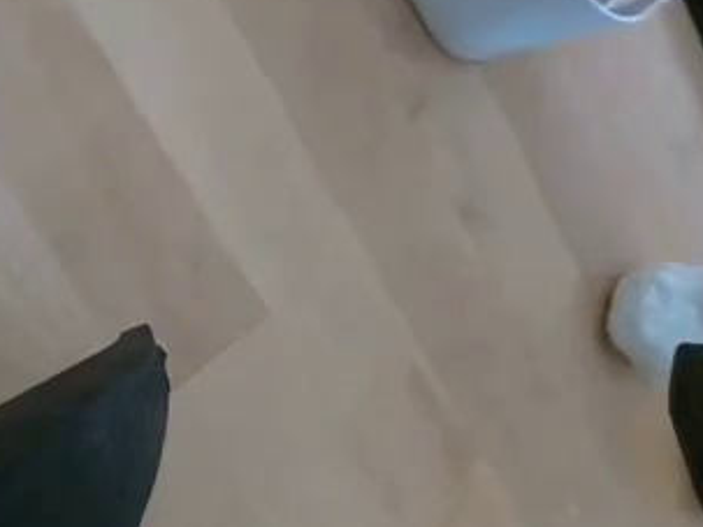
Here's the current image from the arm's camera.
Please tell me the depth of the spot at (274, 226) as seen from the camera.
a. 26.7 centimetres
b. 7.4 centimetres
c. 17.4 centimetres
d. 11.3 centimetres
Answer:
a
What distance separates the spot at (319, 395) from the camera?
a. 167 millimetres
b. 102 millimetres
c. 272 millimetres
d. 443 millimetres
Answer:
c
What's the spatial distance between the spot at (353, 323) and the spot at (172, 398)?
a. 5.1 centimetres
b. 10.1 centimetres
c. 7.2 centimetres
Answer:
c
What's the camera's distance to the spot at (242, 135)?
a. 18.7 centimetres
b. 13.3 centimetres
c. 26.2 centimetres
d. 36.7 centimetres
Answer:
c
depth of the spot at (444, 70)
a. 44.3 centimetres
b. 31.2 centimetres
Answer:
b
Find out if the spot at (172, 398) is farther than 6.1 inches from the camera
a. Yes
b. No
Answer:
a
